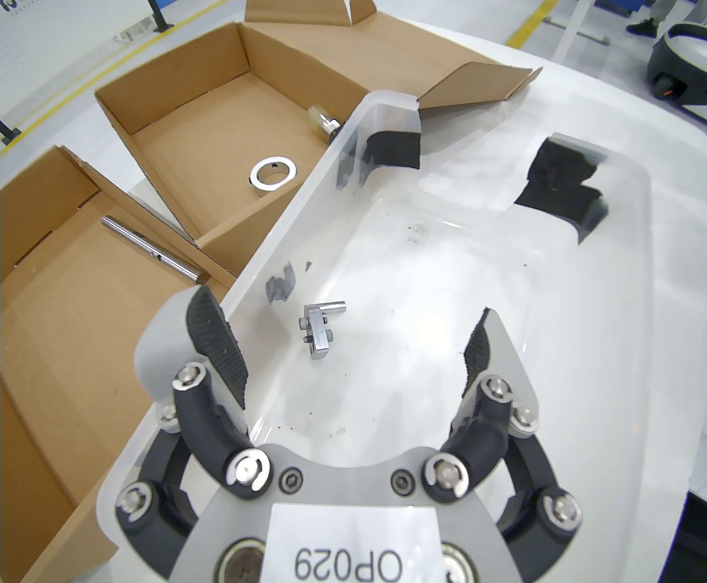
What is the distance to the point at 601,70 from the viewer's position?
1511 mm

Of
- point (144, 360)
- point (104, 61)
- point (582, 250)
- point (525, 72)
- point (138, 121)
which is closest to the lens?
point (144, 360)

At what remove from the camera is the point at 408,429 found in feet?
0.619

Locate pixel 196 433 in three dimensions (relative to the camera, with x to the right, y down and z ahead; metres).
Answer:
(-0.037, 0.035, 0.065)

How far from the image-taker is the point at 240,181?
0.965 ft

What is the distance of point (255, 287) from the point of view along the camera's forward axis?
0.144m

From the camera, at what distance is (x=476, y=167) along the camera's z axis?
0.286m

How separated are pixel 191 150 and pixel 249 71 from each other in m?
0.182

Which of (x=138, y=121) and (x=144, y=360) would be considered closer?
(x=144, y=360)

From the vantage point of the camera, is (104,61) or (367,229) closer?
(367,229)

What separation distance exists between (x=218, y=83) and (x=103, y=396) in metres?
0.431

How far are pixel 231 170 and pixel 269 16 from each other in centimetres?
26.2

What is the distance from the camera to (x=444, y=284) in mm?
233

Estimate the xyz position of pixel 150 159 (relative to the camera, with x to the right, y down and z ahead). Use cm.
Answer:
(-24.1, -17.3, 31.9)

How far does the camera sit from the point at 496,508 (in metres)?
0.167

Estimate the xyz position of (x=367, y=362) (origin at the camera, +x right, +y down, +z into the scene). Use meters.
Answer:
(0.020, 0.052, 0.209)

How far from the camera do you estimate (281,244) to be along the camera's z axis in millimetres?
152

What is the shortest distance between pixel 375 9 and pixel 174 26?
260.8 centimetres

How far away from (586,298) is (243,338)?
0.280m

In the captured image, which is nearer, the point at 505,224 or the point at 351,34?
the point at 505,224

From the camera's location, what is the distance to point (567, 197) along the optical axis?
18.9 cm

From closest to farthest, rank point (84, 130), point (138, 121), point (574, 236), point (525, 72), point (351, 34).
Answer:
1. point (574, 236)
2. point (525, 72)
3. point (138, 121)
4. point (351, 34)
5. point (84, 130)

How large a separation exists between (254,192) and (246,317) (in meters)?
0.192
